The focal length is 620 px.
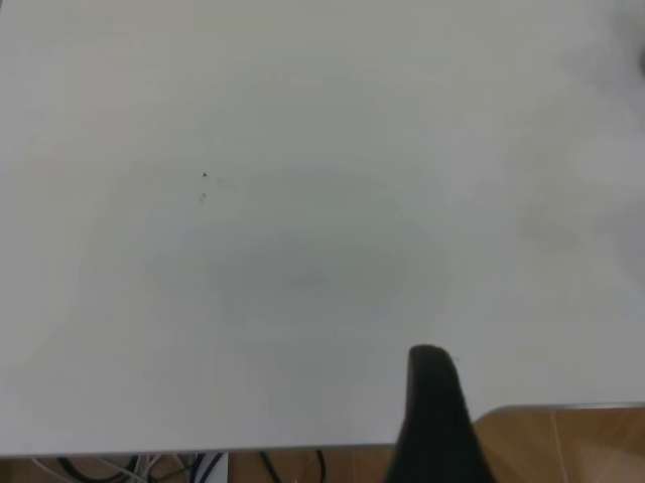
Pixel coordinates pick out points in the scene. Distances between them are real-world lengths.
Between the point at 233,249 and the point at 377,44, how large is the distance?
259mm

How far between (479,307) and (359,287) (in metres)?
0.097

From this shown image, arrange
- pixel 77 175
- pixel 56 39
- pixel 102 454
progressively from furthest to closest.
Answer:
pixel 56 39 → pixel 77 175 → pixel 102 454

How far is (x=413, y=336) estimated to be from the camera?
1.593ft

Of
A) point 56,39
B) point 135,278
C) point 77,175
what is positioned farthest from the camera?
point 56,39

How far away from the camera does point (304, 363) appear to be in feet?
1.557

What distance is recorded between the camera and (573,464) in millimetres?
1342

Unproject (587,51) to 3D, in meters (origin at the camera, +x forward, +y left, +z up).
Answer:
(0.613, -0.253, 0.194)

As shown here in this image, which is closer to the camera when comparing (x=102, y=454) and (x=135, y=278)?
(x=102, y=454)

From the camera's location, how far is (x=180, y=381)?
0.468 m

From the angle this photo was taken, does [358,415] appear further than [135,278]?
No

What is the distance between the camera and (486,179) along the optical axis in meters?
0.549

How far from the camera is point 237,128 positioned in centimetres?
56.8

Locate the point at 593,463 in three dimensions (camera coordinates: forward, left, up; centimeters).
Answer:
(134.4, -56.8, -46.4)

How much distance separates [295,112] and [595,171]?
10.83 inches

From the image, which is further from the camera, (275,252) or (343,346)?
(275,252)

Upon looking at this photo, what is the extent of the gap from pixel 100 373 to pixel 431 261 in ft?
0.903

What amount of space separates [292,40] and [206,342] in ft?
1.035

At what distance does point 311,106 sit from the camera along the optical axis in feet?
1.905

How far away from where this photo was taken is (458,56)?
0.608m

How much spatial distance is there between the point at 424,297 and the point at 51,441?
299 millimetres

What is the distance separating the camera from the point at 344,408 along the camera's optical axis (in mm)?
461

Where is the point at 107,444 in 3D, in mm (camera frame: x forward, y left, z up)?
(449, 160, -141)
